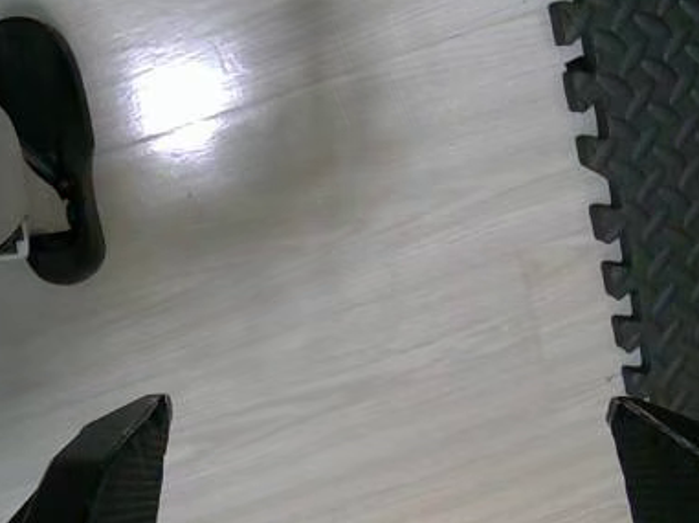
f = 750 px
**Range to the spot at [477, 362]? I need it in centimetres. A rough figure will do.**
It's roughly 65 cm from the lens.

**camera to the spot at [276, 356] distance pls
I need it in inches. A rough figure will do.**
It's 25 in away.

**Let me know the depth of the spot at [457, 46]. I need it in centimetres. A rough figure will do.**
The spot at [457, 46] sits about 59 cm away.

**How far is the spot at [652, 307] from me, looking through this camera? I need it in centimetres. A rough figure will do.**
65 cm from the camera.

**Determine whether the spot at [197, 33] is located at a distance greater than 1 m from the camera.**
no

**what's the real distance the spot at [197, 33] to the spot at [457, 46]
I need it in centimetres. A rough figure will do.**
Around 20 cm, point to point.

